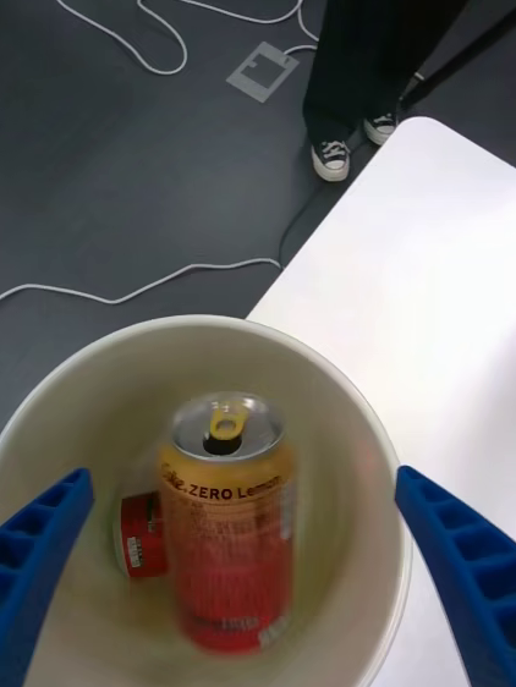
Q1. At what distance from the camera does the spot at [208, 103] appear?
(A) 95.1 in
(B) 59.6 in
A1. B

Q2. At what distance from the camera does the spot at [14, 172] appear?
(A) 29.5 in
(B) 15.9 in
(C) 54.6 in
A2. C

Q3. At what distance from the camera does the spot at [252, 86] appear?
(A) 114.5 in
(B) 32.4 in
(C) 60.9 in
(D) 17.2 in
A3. C

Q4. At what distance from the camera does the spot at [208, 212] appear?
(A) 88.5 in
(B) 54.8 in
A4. B

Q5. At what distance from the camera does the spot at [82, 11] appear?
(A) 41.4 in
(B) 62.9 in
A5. B

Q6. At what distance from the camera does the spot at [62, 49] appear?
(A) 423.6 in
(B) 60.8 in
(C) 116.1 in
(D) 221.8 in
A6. B

